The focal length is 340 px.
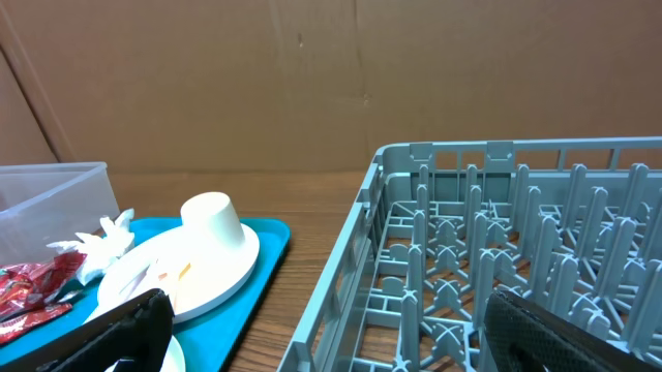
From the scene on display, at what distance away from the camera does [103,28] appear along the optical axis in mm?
657

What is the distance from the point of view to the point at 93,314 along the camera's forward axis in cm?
35.3

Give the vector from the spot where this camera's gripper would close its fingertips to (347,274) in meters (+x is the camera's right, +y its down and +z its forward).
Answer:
(0.016, 0.038, 0.177)

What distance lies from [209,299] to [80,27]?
26.06 inches

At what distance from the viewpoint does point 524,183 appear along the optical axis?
413 mm

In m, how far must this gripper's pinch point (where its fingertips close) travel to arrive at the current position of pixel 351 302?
0.178

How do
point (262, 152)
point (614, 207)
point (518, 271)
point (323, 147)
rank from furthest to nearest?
point (262, 152) > point (323, 147) > point (614, 207) > point (518, 271)

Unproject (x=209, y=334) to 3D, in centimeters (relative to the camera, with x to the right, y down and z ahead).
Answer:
(-11.5, 14.6, 32.5)

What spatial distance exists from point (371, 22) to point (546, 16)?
0.808ft

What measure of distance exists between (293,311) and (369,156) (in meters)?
0.361

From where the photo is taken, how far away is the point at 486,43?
500 millimetres

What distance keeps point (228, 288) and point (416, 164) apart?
11.00 inches

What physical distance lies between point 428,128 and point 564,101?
20.2 centimetres

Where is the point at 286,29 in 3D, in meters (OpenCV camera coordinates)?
(-0.071, -0.264, 0.568)

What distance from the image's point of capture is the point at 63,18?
2.199ft

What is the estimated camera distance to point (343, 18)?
0.536 m

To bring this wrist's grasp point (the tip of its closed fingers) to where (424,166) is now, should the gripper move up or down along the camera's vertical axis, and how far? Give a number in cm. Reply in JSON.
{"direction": "up", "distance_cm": 5.8}

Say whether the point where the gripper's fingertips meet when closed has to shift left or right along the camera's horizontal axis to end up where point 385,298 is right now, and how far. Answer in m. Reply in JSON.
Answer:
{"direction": "right", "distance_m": 0.054}

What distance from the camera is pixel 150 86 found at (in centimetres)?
68.9

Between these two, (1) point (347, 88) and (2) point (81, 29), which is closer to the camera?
(1) point (347, 88)

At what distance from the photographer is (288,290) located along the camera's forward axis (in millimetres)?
371

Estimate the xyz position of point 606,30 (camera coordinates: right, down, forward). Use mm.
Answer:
(382, -212, 456)

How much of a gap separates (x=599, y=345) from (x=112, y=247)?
49.7 cm

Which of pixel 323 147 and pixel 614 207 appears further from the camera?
pixel 323 147

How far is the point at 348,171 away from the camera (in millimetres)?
655

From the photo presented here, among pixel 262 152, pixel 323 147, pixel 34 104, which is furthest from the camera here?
pixel 34 104
